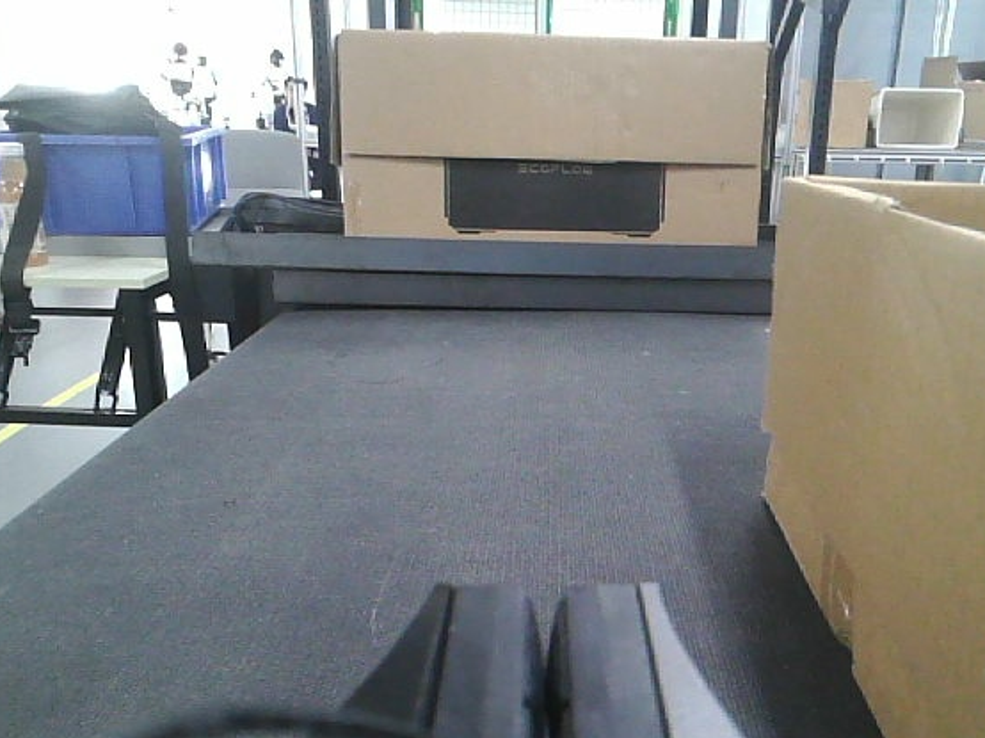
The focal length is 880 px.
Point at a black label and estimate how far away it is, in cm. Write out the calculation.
Position in the image: (555, 200)
Opposite edges: (446, 194), (661, 198)
Apparent size = √((661 − 446)² + (198 − 194)²) = 215 px
True size ≈ 23.7 cm
Depth = focal length × true size / apparent size = 880 × 23.7 / 215 = 97.0 cm
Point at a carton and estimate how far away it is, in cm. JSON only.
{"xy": [923, 516], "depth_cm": 28.9}
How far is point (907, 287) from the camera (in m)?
0.299
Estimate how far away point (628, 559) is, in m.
0.465
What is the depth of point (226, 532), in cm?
48.8
